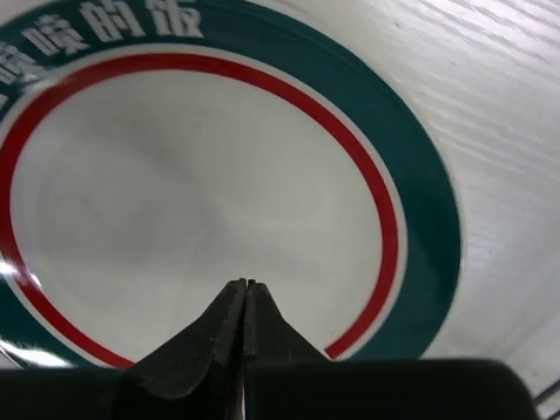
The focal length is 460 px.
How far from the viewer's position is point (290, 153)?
16.3 cm

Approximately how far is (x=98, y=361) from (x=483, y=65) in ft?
0.664

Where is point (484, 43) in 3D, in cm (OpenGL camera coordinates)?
(6.2, 5.0, -14.3)

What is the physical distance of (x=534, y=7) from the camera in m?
0.138

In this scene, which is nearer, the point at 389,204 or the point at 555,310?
the point at 389,204

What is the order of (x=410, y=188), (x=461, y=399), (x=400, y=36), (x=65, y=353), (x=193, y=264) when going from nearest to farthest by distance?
1. (x=461, y=399)
2. (x=400, y=36)
3. (x=410, y=188)
4. (x=193, y=264)
5. (x=65, y=353)

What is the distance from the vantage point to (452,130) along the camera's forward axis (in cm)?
15.7

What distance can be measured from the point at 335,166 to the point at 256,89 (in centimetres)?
3.8

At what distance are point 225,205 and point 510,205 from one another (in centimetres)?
10.5

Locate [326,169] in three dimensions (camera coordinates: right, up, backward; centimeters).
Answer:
(1.7, 1.4, -16.5)

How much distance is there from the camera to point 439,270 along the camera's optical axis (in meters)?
0.185

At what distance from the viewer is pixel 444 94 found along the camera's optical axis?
0.151 meters

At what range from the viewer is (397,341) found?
0.669 ft

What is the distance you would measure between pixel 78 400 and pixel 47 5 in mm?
141

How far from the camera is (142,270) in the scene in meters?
0.193

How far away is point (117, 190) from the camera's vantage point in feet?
0.568

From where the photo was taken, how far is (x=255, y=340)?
0.298ft

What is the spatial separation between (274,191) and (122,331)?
104 mm

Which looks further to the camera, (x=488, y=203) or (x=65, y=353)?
(x=65, y=353)

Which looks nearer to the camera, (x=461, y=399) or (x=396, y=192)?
(x=461, y=399)

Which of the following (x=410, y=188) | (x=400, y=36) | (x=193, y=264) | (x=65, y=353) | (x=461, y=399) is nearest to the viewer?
(x=461, y=399)

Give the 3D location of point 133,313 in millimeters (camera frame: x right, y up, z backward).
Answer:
(-67, -47, -206)

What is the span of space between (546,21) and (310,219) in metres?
0.097
